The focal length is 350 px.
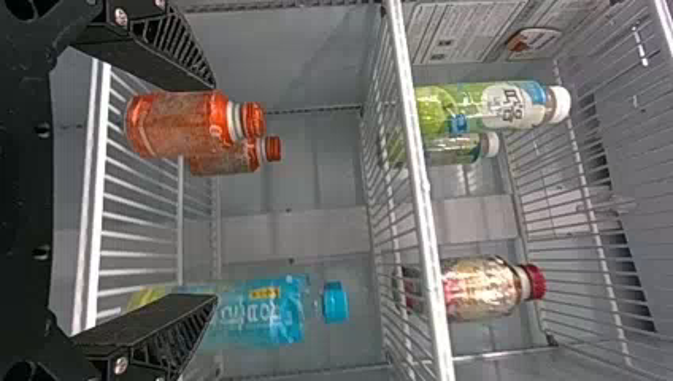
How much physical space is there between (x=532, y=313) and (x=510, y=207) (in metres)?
0.20

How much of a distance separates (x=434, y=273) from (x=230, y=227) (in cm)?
43.4

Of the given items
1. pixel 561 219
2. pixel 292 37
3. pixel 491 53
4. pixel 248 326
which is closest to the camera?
pixel 248 326

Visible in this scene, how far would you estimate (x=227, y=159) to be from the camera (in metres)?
0.48

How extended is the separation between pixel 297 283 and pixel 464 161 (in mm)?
321

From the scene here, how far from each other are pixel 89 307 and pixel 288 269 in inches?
14.57

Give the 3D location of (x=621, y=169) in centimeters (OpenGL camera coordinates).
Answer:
(50.3, 3.6, -61.5)

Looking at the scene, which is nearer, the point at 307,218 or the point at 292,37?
the point at 292,37

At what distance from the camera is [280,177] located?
66.6 cm

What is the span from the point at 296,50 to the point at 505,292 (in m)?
0.39

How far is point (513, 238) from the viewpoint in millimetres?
647

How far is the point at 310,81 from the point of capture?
0.56 m

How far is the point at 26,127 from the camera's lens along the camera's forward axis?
75mm

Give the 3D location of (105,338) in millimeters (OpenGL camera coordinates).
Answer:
(-83, -53, -120)

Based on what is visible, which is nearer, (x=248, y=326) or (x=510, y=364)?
(x=248, y=326)

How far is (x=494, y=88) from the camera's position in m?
0.35

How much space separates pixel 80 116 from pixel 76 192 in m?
0.14

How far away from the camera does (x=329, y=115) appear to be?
26.75 inches

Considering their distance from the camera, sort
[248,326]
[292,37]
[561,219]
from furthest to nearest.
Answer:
[561,219], [292,37], [248,326]

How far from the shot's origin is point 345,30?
0.44 meters

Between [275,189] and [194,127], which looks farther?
[275,189]

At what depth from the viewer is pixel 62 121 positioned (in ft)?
2.02

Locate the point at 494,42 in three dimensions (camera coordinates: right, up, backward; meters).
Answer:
(0.220, 0.212, -0.494)
